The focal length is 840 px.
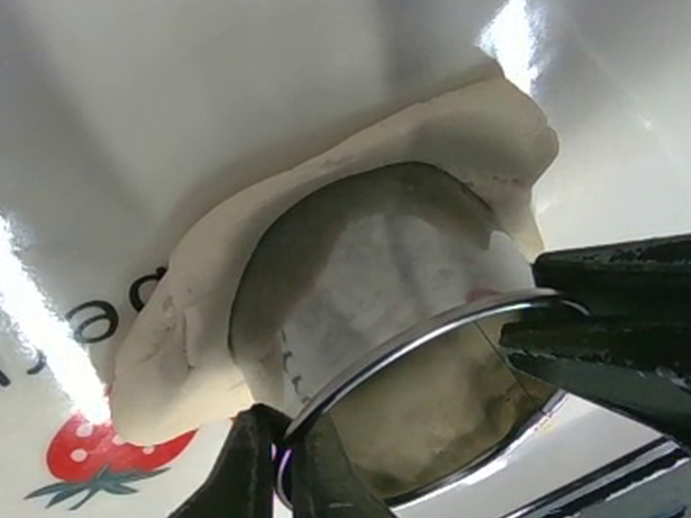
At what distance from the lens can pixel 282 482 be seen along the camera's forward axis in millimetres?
117

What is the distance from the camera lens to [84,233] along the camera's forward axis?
12.2 cm

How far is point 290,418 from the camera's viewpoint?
0.443ft

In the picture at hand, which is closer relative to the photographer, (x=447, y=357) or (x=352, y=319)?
(x=352, y=319)

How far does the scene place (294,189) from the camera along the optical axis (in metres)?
0.13

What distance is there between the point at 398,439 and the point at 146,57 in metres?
0.09

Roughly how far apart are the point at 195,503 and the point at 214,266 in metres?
0.05

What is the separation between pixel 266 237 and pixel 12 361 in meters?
0.05

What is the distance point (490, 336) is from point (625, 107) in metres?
0.05

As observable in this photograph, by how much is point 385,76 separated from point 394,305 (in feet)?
0.11

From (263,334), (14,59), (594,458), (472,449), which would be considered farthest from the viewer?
(594,458)

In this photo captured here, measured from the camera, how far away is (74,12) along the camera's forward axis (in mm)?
97

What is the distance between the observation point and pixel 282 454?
0.12 metres

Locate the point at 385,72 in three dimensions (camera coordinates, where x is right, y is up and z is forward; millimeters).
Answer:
(6, 27, 127)

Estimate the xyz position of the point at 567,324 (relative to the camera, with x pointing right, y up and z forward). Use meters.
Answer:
(0.035, -0.011, 0.135)

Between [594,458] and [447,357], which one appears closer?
[447,357]

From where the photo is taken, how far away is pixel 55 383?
0.14m

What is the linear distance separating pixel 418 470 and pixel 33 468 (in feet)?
0.24

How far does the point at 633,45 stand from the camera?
0.486ft

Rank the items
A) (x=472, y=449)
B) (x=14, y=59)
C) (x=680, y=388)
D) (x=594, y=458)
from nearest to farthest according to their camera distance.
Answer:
(x=14, y=59) < (x=680, y=388) < (x=472, y=449) < (x=594, y=458)

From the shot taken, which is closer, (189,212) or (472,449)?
(189,212)

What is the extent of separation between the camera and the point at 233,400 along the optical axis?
0.16m

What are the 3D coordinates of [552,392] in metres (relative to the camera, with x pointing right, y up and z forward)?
(0.039, -0.026, 0.161)
